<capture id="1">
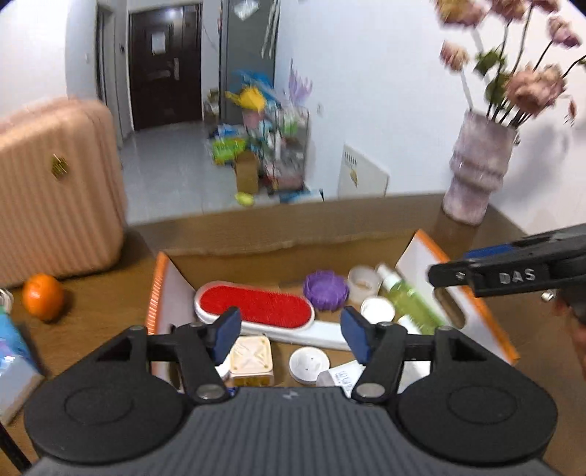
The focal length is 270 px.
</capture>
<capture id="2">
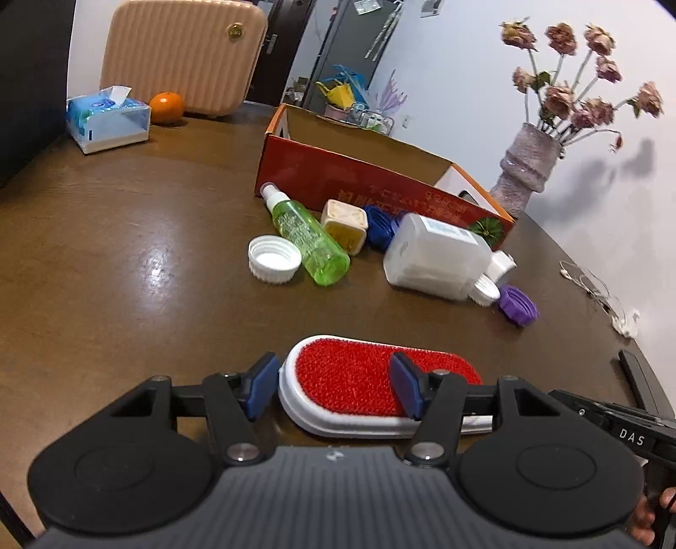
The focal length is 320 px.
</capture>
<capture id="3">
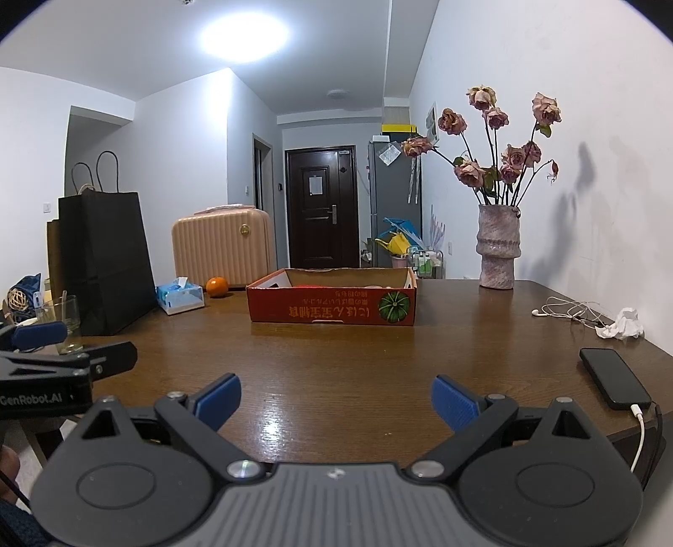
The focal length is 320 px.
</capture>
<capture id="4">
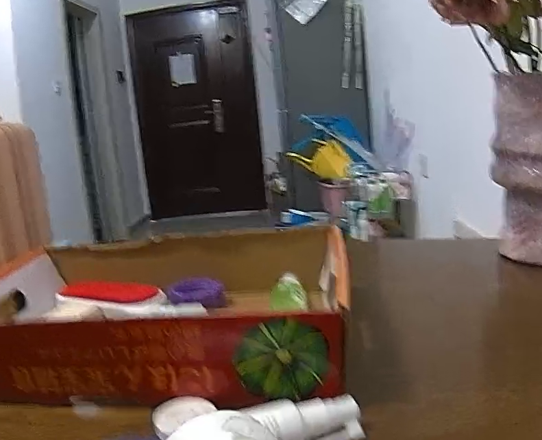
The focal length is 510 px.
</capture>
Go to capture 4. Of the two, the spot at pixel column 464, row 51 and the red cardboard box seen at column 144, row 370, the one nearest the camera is the red cardboard box seen at column 144, row 370.
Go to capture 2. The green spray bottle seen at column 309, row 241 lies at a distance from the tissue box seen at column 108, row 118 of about 32.0 cm.
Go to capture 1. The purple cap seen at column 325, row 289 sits 32.2 cm from the camera.
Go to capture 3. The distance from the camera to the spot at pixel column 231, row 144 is 290.0 cm.
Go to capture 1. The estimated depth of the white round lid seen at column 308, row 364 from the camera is 25.3 cm.
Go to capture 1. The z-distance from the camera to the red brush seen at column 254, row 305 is 28.4 cm.
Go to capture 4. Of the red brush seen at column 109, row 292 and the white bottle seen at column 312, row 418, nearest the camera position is the white bottle.
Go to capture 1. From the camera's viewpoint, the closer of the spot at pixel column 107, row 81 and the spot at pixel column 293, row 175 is the spot at pixel column 293, row 175.
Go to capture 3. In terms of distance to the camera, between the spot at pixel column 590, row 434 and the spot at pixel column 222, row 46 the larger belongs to the spot at pixel column 222, row 46.
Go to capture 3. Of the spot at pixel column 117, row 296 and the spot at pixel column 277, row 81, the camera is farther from the spot at pixel column 277, row 81.
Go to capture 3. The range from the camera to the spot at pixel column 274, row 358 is 45.8 cm.
